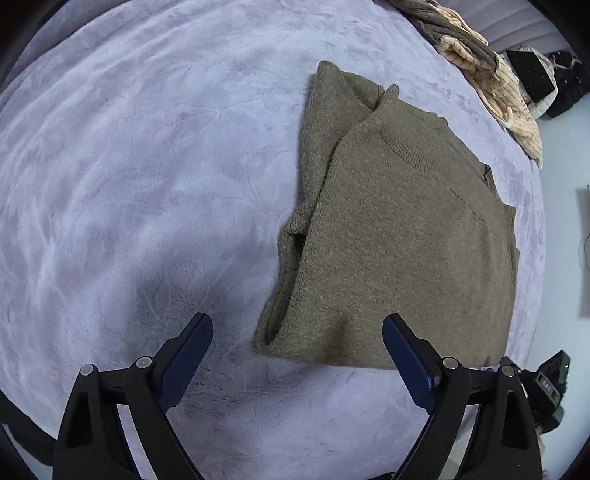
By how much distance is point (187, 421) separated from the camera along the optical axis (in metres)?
0.12

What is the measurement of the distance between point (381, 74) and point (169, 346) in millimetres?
317

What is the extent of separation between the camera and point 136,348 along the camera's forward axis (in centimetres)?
11.3

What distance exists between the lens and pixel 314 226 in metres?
0.16

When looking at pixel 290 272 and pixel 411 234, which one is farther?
pixel 411 234

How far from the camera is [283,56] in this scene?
0.525ft

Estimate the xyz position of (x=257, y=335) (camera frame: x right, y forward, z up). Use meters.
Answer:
(-0.027, 0.145, -0.056)

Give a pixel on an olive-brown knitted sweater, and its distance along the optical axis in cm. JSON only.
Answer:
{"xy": [398, 229], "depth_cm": 18.2}

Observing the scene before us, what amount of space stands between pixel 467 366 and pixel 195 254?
34.5 cm

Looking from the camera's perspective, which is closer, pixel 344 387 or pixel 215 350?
pixel 215 350

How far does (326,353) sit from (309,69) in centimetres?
25.1

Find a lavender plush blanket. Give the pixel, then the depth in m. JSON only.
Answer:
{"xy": [148, 185], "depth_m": 0.125}

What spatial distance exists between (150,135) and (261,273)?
0.427ft

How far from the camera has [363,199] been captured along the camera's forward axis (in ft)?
0.56

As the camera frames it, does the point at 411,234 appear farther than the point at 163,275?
Yes

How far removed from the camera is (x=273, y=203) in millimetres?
155

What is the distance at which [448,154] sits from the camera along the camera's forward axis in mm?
221

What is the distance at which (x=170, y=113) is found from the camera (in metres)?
0.13

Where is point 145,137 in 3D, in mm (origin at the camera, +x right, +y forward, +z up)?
(-109, 123, 82)
